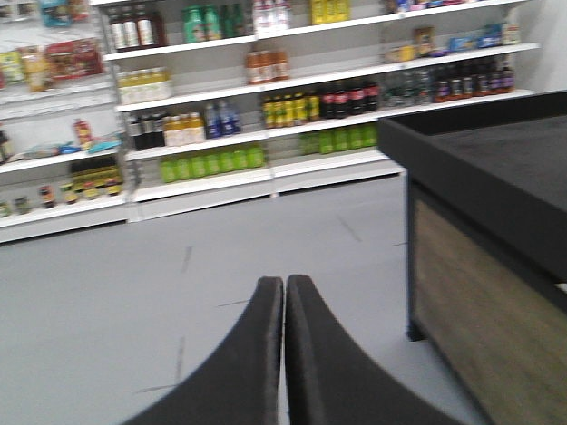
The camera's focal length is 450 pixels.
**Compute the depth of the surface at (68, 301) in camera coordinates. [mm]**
2039

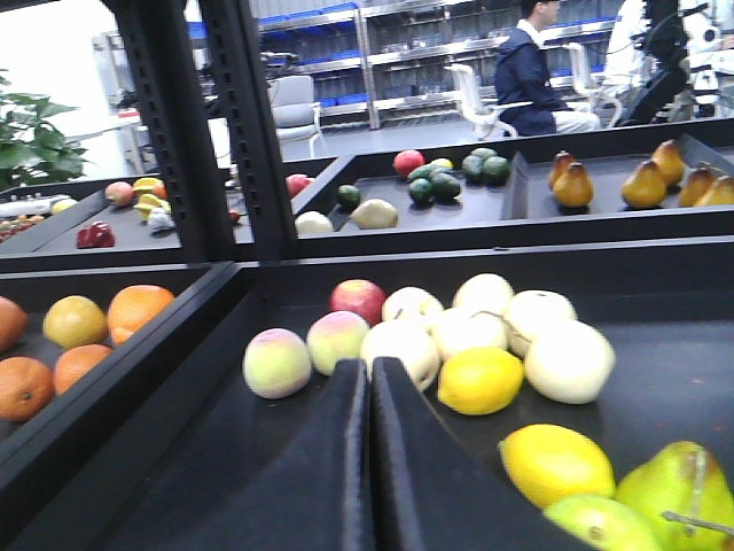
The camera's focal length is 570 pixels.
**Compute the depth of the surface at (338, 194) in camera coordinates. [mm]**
1333

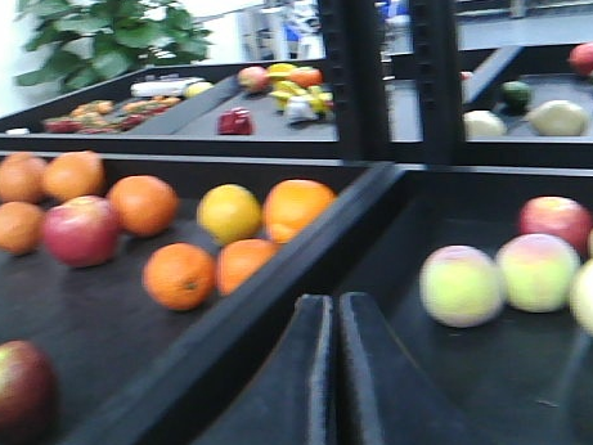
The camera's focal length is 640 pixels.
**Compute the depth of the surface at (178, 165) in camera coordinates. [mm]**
1066

